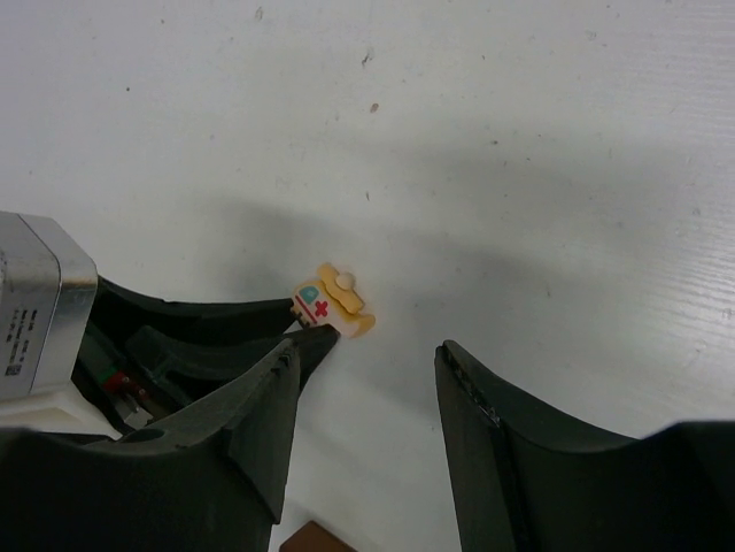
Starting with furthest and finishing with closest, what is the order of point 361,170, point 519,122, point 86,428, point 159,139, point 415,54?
point 159,139 → point 361,170 → point 415,54 → point 519,122 → point 86,428

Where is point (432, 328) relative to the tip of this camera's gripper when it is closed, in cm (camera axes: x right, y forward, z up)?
(3.3, 8.6, -0.2)

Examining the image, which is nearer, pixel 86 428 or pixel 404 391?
pixel 86 428

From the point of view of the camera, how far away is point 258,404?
3.70 inches

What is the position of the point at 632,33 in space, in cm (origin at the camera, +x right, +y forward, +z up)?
(10.5, 18.0, 9.9)

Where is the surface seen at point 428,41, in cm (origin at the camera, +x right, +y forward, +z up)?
(2.8, 22.4, 11.8)

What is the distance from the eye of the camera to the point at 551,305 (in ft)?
0.67

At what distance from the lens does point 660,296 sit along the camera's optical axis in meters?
0.18

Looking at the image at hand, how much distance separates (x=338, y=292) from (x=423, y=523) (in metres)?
0.14

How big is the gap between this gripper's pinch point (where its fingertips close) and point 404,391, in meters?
0.11

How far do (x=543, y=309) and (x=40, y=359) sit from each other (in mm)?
188

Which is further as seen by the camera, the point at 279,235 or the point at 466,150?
the point at 279,235

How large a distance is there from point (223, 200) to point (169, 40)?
0.13 meters

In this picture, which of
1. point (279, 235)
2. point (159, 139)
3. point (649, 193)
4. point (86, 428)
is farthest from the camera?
point (159, 139)

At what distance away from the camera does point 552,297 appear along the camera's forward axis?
0.665ft

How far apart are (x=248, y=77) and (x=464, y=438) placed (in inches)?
10.58

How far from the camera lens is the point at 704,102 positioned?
0.556 ft

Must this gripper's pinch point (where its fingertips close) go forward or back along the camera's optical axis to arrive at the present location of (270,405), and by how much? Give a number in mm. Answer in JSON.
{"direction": "back", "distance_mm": 46}

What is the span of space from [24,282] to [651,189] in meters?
0.21

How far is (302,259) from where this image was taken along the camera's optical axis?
276 mm

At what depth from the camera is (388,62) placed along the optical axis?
9.32 inches

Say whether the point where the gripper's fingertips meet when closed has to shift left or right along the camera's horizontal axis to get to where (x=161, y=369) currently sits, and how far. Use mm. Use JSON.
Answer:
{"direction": "left", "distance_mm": 75}

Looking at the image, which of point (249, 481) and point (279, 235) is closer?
point (249, 481)

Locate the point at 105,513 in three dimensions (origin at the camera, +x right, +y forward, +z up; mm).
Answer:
(-27, 46, -24)

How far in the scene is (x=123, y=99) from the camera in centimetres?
35.9

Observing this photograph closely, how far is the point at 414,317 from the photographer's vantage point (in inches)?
9.43
